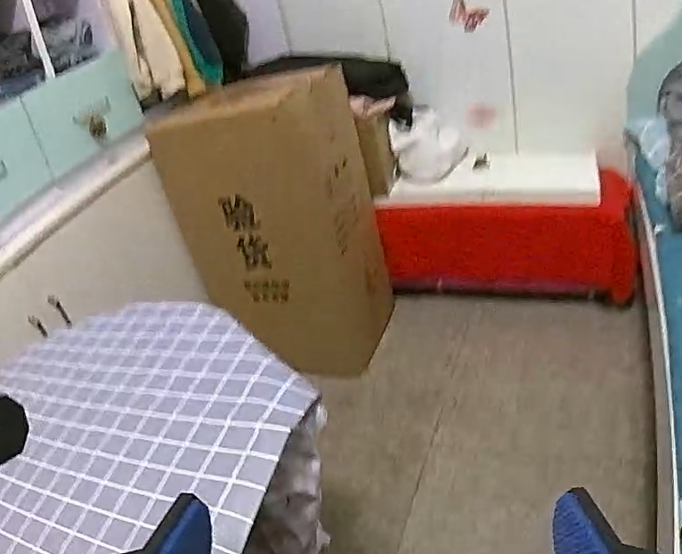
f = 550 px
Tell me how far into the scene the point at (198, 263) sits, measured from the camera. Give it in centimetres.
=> approx. 159.7 centimetres
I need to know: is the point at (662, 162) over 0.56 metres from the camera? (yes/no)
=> yes
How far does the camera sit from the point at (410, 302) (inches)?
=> approx. 74.1 inches
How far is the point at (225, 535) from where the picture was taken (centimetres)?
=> approx. 43.5 centimetres
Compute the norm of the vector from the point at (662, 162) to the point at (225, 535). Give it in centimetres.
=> approx. 148.2 centimetres
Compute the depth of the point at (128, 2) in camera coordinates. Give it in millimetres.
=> approx. 1344 millimetres
